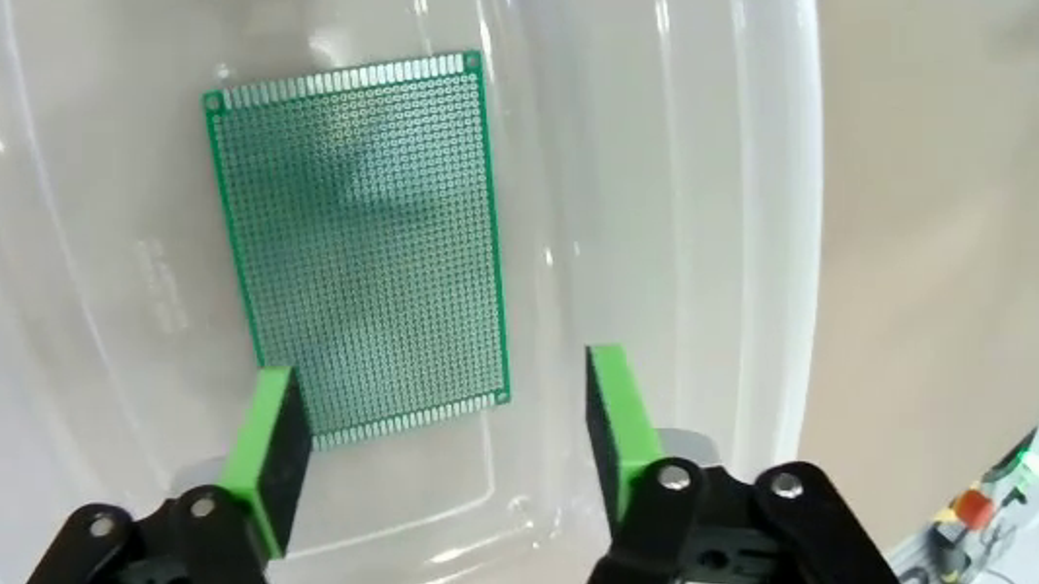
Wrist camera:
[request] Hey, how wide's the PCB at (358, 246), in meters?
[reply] roughly 0.081 meters
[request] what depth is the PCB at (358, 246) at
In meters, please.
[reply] That's 0.212 meters.
